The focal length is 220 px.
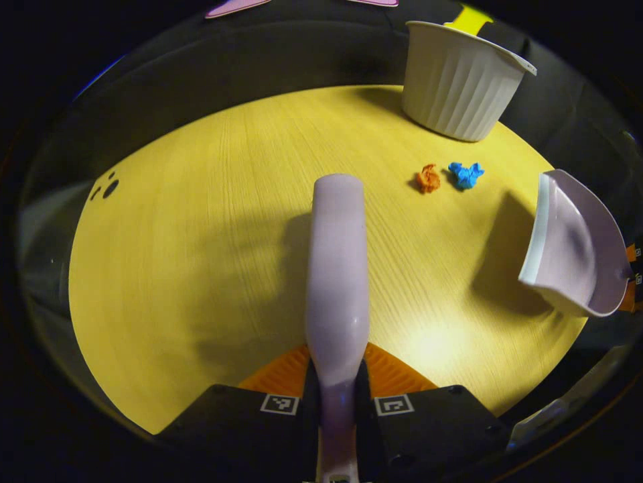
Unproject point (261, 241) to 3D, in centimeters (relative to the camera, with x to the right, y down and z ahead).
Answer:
(-5.7, -0.1, 19.7)

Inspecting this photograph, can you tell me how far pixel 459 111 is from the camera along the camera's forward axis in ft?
0.734

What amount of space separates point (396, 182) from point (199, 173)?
25.4 cm

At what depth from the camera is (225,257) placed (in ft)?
0.625

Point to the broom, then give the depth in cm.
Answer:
(337, 268), 12.1 cm

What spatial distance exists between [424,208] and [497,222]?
108 millimetres

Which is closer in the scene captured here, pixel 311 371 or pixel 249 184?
pixel 311 371

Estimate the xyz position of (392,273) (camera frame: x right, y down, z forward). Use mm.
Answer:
(63, 32, 179)

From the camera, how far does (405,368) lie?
0.094 m

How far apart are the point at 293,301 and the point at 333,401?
0.328 feet

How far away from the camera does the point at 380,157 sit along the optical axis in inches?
9.72

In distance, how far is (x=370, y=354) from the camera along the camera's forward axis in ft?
0.376

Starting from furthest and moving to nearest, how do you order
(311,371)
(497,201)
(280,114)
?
(280,114) → (497,201) → (311,371)

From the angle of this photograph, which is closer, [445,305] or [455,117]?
[445,305]

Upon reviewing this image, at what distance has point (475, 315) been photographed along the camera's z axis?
6.09 inches

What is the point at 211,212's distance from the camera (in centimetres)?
21.2

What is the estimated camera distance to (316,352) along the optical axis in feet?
0.340

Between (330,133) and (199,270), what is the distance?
0.853 feet
